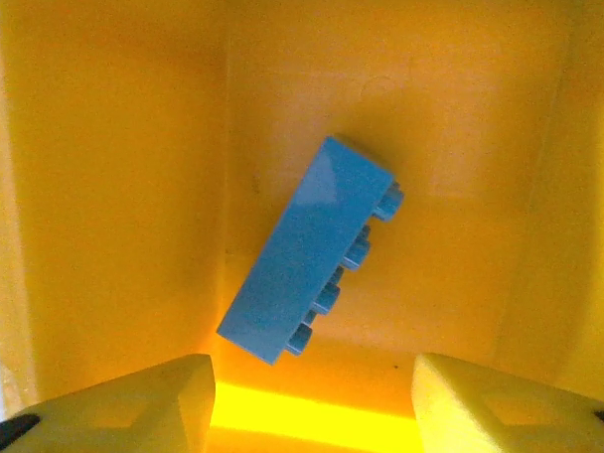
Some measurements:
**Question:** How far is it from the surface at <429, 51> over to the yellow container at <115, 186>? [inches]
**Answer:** They're about 3.5 in apart.

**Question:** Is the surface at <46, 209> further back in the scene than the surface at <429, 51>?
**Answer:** No.

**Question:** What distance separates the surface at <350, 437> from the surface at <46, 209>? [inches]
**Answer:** I get 5.1 in.

